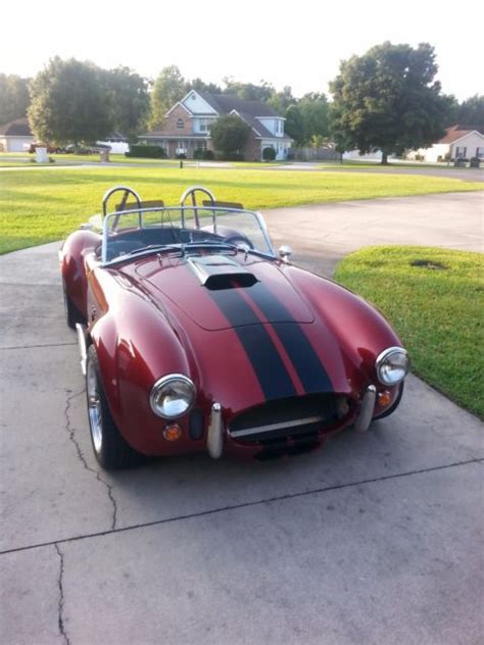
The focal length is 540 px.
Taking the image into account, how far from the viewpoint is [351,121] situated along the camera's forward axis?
52.6 metres

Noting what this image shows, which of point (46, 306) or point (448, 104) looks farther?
point (448, 104)

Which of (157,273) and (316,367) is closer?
(316,367)

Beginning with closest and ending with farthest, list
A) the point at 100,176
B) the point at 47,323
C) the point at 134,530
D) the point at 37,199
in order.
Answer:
the point at 134,530
the point at 47,323
the point at 37,199
the point at 100,176

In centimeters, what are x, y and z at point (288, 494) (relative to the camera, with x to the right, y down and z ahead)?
(24, 90, 281)

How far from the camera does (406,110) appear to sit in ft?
168

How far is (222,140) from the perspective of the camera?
51.1 m

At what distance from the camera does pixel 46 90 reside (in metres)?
51.8

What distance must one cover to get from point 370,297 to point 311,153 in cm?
6814

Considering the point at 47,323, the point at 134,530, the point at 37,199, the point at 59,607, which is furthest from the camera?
the point at 37,199

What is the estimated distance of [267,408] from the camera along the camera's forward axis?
9.04ft

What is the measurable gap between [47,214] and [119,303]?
32.7ft

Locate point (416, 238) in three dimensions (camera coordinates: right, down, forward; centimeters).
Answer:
(336, -162, 1040)

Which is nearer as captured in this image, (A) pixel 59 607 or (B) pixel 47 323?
(A) pixel 59 607

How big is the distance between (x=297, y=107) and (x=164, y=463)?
79.7 m

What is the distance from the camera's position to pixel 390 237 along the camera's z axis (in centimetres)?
1047

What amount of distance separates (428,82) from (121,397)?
58.2m

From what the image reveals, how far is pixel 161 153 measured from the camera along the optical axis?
183ft

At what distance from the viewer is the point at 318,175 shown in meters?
30.5

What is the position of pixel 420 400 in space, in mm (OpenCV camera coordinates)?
(1283, 563, 3885)

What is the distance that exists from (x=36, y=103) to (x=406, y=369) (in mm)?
57510

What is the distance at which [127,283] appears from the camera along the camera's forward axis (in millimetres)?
3488

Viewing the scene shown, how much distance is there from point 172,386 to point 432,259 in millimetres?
6572
